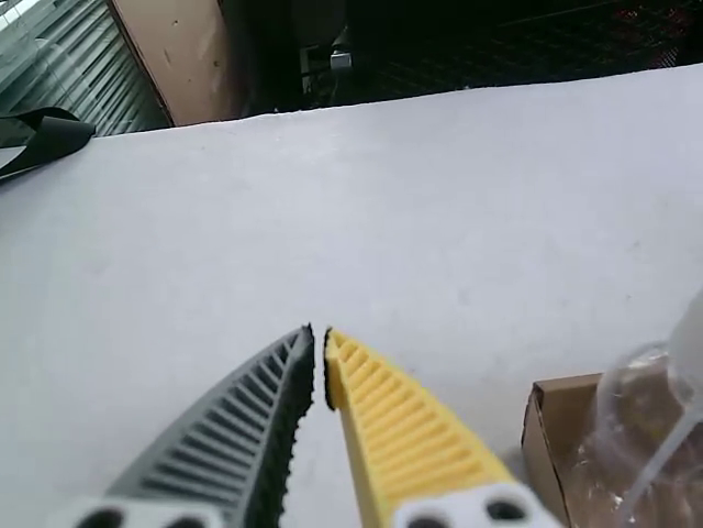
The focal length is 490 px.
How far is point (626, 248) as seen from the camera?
27.0 centimetres

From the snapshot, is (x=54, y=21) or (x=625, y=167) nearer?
(x=625, y=167)

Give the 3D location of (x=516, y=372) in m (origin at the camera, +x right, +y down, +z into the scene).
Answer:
(0.079, 0.050, 0.235)

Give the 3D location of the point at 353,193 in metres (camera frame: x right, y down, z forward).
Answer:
(0.003, -0.053, 0.353)

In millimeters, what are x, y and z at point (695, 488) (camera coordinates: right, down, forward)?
(98, 62, 139)

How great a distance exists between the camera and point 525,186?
0.320m

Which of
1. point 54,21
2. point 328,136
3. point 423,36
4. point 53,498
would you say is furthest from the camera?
point 54,21

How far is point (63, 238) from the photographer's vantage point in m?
0.389

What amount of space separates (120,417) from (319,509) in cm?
12.3

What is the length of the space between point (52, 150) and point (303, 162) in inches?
10.03

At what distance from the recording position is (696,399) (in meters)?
0.117

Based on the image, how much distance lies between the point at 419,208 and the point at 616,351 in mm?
146

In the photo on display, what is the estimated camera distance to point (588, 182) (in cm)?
30.9

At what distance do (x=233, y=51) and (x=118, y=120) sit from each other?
17.50 inches

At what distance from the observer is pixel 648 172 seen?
0.995 ft

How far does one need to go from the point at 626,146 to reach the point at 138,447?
1.113 ft

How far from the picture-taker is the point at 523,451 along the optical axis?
0.208 m

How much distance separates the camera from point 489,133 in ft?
1.200

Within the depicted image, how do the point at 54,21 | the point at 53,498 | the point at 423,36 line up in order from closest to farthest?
the point at 53,498, the point at 423,36, the point at 54,21

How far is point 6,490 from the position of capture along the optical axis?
0.247 metres

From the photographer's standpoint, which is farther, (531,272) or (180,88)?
(180,88)

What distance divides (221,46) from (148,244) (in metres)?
1.109

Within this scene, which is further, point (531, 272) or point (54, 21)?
point (54, 21)
